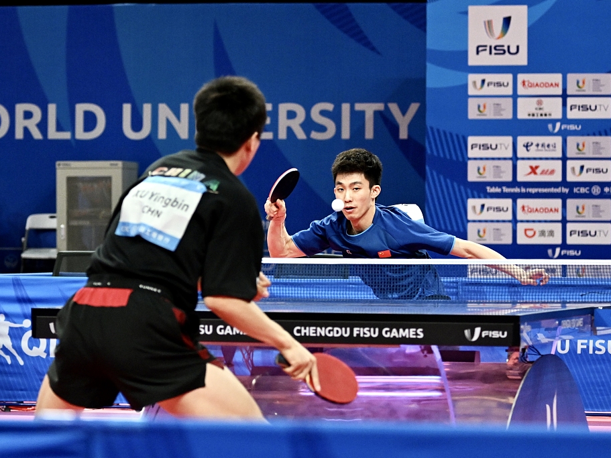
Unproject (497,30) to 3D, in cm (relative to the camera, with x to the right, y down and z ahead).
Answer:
(199, -206, 1642)

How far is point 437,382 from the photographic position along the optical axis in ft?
22.6

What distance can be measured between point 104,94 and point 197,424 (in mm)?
19515

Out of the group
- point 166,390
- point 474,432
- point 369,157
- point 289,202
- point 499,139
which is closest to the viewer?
point 474,432

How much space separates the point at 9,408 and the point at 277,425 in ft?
28.4

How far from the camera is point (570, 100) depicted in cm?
1650

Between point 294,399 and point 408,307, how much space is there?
0.71m

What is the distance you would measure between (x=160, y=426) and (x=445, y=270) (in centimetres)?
525

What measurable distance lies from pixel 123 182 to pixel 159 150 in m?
1.39

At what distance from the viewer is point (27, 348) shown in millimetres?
11088

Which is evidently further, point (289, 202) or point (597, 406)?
point (289, 202)

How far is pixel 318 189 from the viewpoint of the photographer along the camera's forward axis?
850 inches

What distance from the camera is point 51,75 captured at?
73.1 ft

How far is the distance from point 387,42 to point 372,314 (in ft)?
51.8

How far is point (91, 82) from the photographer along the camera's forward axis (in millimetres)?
22198

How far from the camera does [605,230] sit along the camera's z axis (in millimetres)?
16647

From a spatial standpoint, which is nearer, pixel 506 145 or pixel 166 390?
pixel 166 390

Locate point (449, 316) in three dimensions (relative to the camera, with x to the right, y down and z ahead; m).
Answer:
(0.51, 0.31, 5.62)

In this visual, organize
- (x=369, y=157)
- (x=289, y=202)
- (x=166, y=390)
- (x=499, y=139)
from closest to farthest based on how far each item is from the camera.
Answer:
1. (x=166, y=390)
2. (x=369, y=157)
3. (x=499, y=139)
4. (x=289, y=202)

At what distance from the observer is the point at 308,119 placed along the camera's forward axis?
2170 centimetres

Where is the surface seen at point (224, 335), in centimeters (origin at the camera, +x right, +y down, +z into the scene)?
(-30, 40, 588)

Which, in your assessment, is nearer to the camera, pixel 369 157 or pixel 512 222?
pixel 369 157

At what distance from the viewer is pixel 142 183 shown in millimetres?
4497
